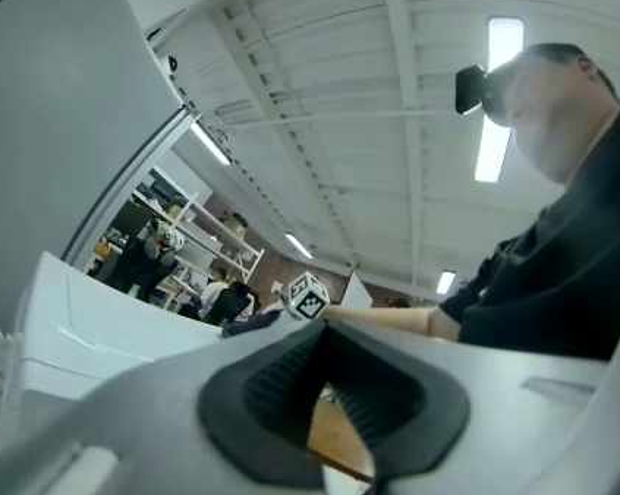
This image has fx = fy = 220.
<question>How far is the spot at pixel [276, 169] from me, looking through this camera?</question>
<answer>3.17 meters.</answer>
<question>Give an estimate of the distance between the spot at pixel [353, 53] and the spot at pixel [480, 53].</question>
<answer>0.92 meters.</answer>
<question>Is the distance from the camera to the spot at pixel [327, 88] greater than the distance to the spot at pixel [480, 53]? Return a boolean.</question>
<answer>True</answer>
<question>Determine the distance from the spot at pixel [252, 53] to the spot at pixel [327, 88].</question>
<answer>0.82 meters.</answer>
